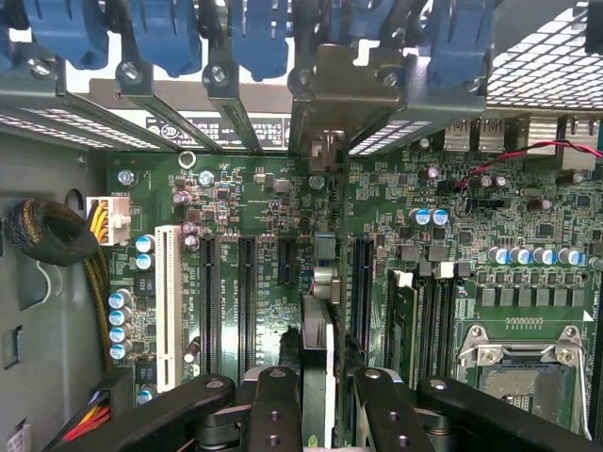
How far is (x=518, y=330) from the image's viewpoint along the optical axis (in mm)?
209

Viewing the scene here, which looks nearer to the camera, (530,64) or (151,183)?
(530,64)

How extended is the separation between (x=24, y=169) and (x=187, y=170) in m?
0.07

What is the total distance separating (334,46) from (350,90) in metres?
0.01

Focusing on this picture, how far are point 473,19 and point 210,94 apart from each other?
5.9 centimetres

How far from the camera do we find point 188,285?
19.8 centimetres

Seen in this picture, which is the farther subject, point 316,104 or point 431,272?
point 431,272

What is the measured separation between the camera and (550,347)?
208 mm

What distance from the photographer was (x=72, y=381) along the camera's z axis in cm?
17.6

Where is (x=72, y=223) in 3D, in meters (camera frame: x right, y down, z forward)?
(-0.096, -0.003, 0.155)

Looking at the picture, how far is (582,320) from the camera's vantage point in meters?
0.21

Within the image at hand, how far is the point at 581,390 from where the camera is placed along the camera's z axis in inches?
8.34

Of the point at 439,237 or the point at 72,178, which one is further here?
the point at 439,237

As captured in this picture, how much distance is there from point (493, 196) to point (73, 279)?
0.22 m

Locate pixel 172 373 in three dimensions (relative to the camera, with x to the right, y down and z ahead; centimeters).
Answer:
(-6.6, 7.4, 19.0)

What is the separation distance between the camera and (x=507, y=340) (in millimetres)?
209

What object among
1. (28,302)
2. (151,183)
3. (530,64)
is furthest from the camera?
(151,183)

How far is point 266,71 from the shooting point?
0.08 m

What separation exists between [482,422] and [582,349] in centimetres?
17.4

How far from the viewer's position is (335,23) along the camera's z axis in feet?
0.26

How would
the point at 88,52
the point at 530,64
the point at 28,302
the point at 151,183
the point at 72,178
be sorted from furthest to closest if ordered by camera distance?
the point at 151,183 > the point at 72,178 > the point at 28,302 > the point at 530,64 > the point at 88,52

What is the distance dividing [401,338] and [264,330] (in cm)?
7.3

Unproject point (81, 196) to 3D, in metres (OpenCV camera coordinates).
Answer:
(-0.109, -0.017, 0.182)
